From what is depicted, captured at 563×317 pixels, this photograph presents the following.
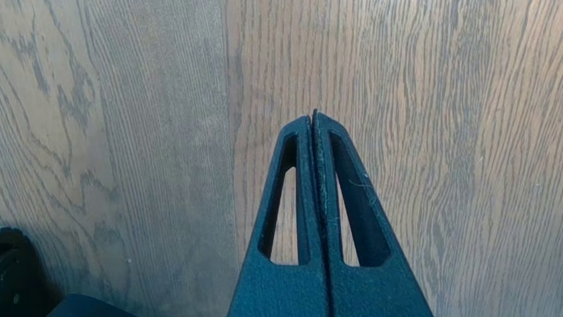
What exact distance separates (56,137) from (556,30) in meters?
0.513

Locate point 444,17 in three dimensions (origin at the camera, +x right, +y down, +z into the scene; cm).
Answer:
(15.1, -13.2, 39.4)

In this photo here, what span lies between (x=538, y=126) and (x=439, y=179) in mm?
112

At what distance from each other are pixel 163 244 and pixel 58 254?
13.1cm

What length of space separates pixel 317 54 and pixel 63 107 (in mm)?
267

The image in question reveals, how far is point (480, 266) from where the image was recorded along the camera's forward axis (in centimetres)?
50.6

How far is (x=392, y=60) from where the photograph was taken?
16.17 inches

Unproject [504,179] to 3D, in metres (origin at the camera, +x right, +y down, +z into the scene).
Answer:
(0.239, 0.022, 0.459)

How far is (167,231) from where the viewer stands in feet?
1.617

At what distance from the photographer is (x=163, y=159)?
45.7 cm

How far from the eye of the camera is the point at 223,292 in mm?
525

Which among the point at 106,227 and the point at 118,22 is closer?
the point at 118,22

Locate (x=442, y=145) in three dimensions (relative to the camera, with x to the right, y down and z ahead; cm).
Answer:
(16.6, -1.3, 44.5)

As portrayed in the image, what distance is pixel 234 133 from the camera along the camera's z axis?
443 millimetres

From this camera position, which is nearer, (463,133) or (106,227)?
(463,133)

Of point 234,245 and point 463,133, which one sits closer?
point 463,133

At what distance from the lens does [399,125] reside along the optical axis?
437 mm

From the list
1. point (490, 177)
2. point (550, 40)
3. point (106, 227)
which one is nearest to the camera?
point (550, 40)

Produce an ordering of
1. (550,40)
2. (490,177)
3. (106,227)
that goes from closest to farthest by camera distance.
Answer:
(550,40) → (490,177) → (106,227)

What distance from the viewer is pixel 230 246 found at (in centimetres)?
50.0

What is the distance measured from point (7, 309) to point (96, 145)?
19.1 cm

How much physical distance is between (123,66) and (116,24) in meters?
0.041

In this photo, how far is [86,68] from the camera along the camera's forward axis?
42.0 cm
